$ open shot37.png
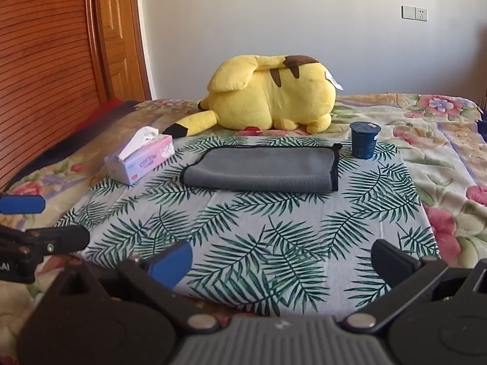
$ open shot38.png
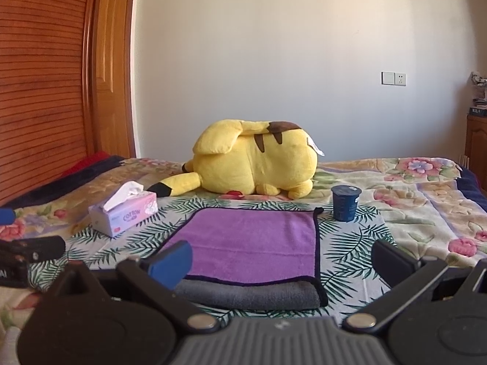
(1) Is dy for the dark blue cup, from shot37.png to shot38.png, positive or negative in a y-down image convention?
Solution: positive
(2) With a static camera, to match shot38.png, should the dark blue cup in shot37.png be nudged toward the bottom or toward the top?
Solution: toward the bottom
